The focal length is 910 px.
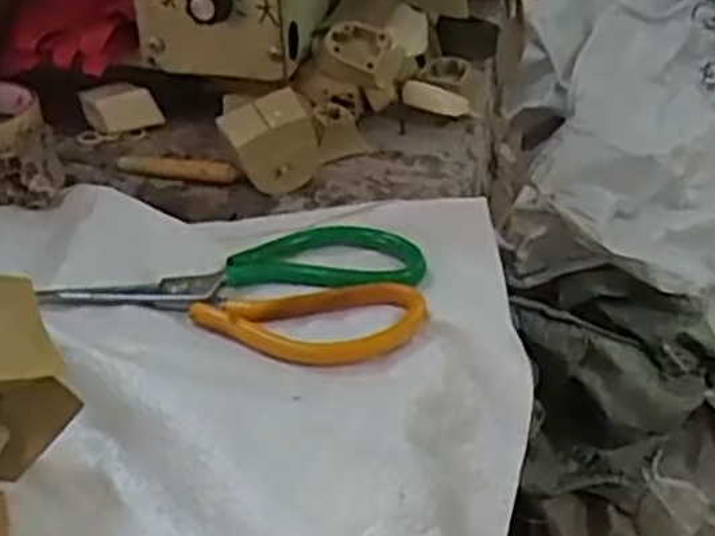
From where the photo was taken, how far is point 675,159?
1.002 m

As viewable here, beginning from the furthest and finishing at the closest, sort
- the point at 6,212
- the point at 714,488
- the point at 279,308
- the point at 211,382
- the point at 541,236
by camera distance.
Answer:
the point at 714,488
the point at 541,236
the point at 6,212
the point at 279,308
the point at 211,382

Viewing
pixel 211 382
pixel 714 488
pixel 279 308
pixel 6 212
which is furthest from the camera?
pixel 714 488

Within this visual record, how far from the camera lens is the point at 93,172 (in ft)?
1.928

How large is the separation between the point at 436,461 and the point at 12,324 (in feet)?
0.571

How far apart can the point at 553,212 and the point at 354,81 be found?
0.364 m

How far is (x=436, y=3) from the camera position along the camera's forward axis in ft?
2.344

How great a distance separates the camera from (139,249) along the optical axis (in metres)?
0.479

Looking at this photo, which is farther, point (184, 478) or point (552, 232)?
point (552, 232)

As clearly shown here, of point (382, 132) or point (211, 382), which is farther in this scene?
point (382, 132)

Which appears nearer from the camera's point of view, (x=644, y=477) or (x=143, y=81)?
(x=143, y=81)

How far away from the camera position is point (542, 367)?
865 millimetres

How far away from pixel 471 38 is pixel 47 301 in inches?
16.00

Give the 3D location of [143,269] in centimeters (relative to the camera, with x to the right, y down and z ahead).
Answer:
(-10.9, 0.1, 46.9)

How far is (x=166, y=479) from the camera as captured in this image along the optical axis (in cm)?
34.9

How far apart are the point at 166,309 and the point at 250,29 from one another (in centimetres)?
21.4

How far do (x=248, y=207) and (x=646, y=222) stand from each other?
0.593m

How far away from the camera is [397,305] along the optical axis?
44.2cm

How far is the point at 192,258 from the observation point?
0.472 meters

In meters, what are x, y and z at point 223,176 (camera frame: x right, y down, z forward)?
(-0.081, -0.055, 0.551)

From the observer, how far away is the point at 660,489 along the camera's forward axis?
36.90 inches

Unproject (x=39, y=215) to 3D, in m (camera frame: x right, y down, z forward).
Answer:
(-0.185, -0.031, 0.537)

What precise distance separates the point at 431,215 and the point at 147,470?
0.205 m
